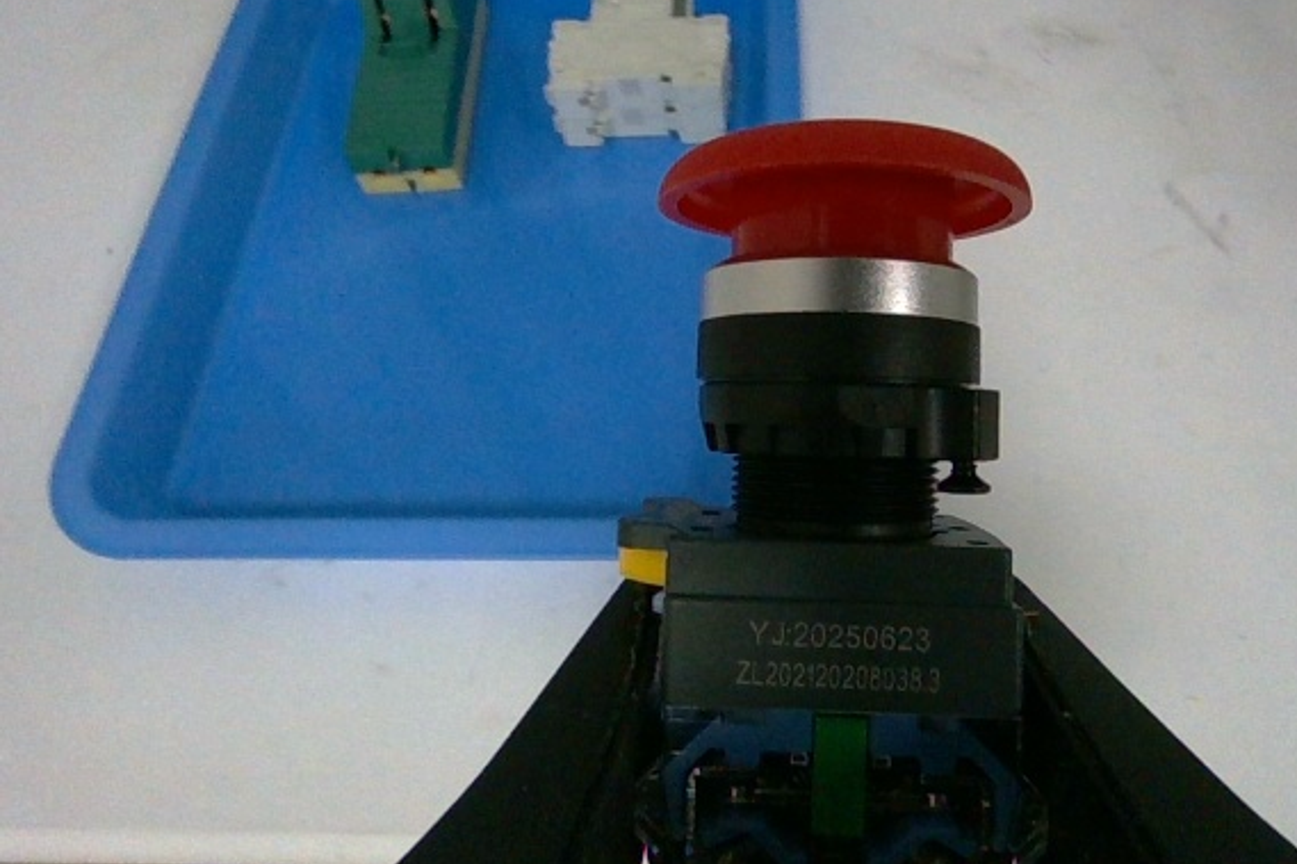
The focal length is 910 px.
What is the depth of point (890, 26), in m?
0.45
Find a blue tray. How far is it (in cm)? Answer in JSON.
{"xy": [336, 375], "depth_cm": 36.7}
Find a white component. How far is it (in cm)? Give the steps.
Location: (641, 69)
Endpoints: (550, 63), (728, 63)
Apparent size = 728 − 550 = 178 px
True size ≈ 7.7 cm
Depth = focal length × true size ÷ apparent size = 910 × 7.7 ÷ 178 = 39.4 cm
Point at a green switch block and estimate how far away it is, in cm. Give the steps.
Location: (422, 10)
Endpoints: (360, 68), (476, 79)
Apparent size = √((476 − 360)² + (79 − 68)²) = 117 px
True size ≈ 5.1 cm
Depth = focal length × true size ÷ apparent size = 910 × 5.1 ÷ 117 = 39.7 cm
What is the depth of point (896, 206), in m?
0.08
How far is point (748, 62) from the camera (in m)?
0.43
